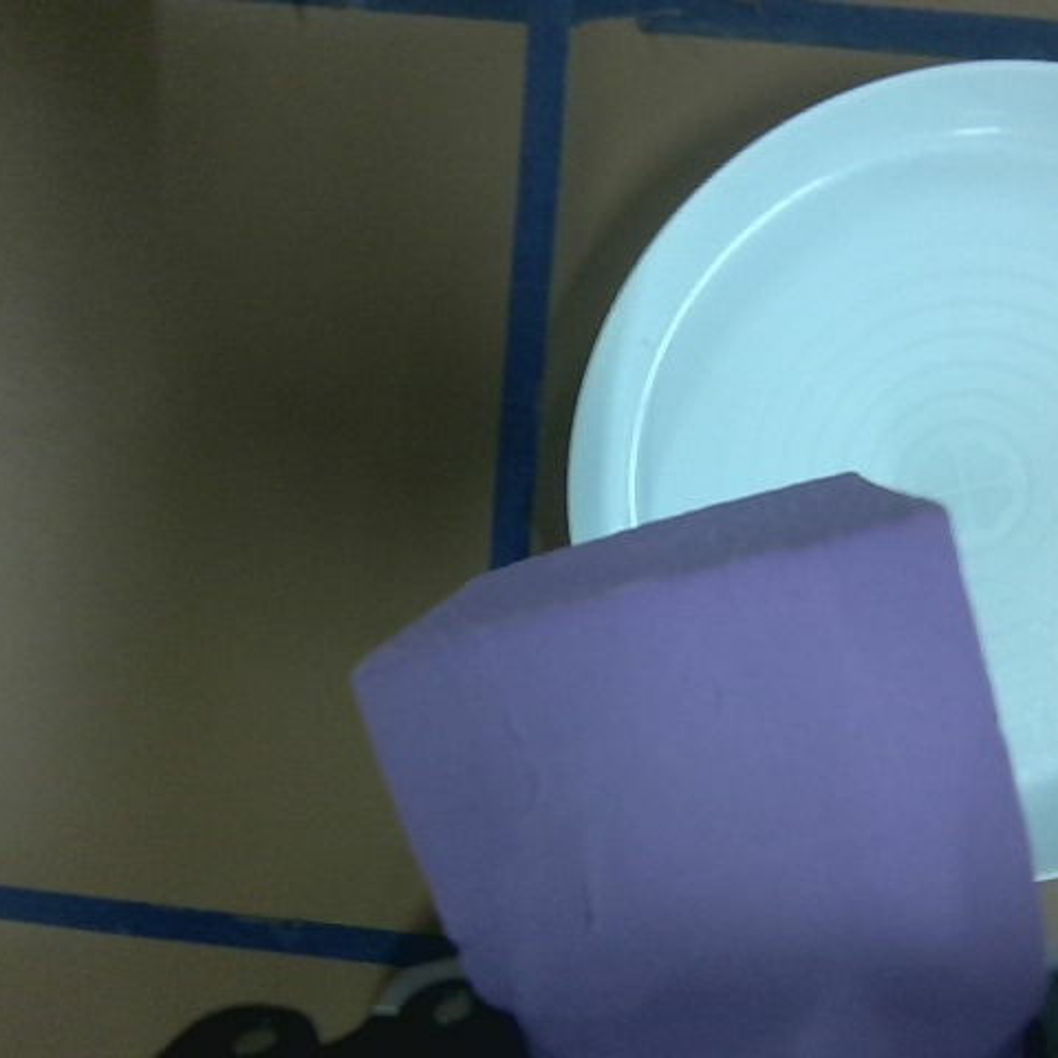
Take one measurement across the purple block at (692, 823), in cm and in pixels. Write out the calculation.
Real span ≈ 6.4 cm
Endpoints: (431, 891), (1003, 744)
Span in pixels = √((1003 − 431)² + (891 − 744)²) = 591 px
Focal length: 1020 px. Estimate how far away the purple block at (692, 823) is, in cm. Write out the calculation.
Distance from the camera = focal length × real span ÷ span in pixels = 1020 × 6.4 ÷ 591 = 11.0 cm
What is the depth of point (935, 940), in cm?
11.1
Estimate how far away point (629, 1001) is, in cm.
11.1
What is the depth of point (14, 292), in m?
0.252
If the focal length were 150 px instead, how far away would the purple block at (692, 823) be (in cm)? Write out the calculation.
Distance from the camera = focal length × real span ÷ span in pixels = 150 × 6.4 ÷ 591 = 1.6 cm
